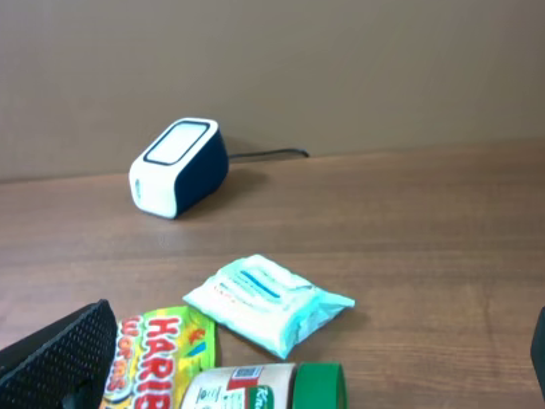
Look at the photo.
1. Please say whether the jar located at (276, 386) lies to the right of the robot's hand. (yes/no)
No
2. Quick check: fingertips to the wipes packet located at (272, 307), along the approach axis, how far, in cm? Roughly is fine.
Estimated 19 centimetres.
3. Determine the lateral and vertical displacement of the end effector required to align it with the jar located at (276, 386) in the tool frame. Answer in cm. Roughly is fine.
Move the gripper 2 centimetres left and 12 centimetres down.
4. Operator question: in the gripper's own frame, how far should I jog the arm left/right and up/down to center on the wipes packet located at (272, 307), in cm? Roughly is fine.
Go 4 centimetres left and 17 centimetres down.
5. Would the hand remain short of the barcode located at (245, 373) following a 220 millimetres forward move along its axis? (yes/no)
No
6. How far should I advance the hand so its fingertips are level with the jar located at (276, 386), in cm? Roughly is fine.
8 centimetres more.
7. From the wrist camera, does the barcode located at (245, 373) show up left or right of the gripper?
Left, that's it.
